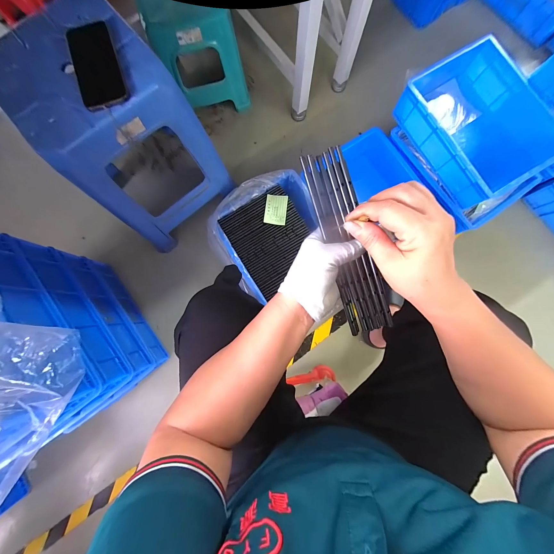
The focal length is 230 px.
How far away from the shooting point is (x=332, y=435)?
14.20 inches

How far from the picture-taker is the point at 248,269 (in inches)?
27.24

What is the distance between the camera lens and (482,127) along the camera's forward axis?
0.796 m

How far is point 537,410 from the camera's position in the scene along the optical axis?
23.0 cm

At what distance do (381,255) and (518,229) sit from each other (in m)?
1.022

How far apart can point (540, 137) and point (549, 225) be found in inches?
11.85

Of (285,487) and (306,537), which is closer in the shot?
(306,537)

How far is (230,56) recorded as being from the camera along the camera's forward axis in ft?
2.388

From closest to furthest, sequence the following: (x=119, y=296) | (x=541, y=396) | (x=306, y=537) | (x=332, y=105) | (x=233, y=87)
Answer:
(x=306, y=537) < (x=541, y=396) < (x=119, y=296) < (x=233, y=87) < (x=332, y=105)

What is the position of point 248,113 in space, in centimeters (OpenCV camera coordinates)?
(-10.8, -61.7, 88.0)

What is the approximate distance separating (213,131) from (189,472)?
979 millimetres

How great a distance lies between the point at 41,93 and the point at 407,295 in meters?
0.660

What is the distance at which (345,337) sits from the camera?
2.474 ft

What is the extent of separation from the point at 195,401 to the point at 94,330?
0.444m

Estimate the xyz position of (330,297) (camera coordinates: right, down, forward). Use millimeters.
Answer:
(63, 24, 273)

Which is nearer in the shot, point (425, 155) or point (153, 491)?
point (153, 491)

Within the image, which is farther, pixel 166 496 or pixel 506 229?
pixel 506 229

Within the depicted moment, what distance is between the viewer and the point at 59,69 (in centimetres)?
41.7

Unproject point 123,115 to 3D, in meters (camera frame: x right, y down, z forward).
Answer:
(-0.269, -0.283, 0.410)

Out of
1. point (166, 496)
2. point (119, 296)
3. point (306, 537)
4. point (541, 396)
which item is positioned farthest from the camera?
point (119, 296)

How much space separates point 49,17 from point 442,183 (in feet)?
3.242

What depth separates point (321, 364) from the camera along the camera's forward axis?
0.750 m

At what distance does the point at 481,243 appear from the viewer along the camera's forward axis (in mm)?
931
